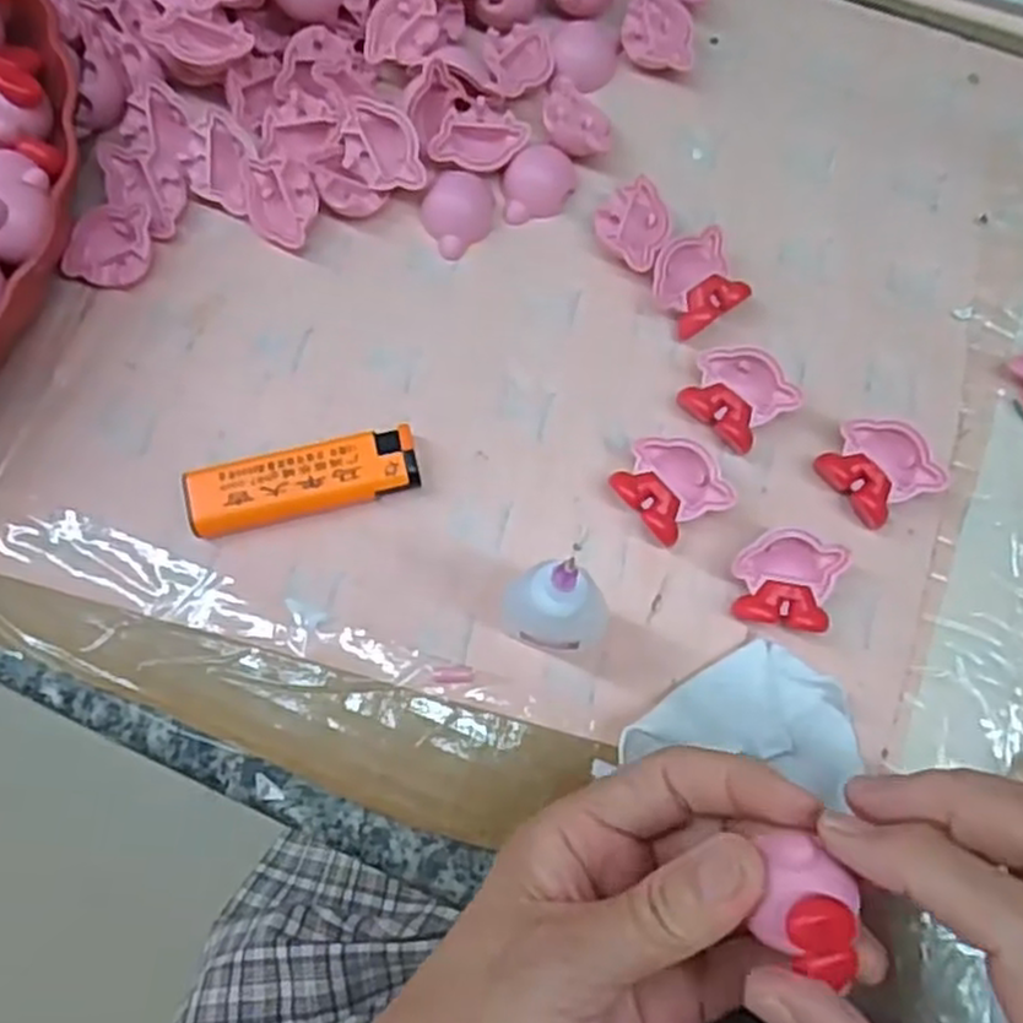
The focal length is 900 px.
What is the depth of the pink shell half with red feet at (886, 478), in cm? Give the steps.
Endpoints: (834, 490), (921, 435)
True size: about 3.6 cm
Size in pixels = sqrt((921 - 834)^2 + (490 - 435)^2) = 103 px
Distance from the camera = focal length * true size / size in pixels = 900 * 3.6 / 103 = 31.5 cm
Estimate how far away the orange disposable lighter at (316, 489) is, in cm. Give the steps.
Endpoints: (186, 510), (417, 458)
True size: about 8.3 cm
Size in pixels = sqrt((417 - 186)^2 + (510 - 458)^2) = 237 px
Distance from the camera = focal length * true size / size in pixels = 900 * 8.3 / 237 = 31.5 cm
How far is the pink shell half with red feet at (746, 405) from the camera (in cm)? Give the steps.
Endpoints: (702, 355), (763, 424)
True size: about 3.3 cm
Size in pixels = sqrt((763 - 702)^2 + (424 - 355)^2) = 92 px
Distance from the camera = focal length * true size / size in pixels = 900 * 3.3 / 92 = 32.3 cm
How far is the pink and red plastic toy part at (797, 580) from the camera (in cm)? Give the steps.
Endpoints: (731, 567), (846, 567)
True size: about 3.9 cm
Size in pixels = 846 - 731 = 115 px
Distance from the camera = focal length * true size / size in pixels = 900 * 3.9 / 115 = 30.5 cm
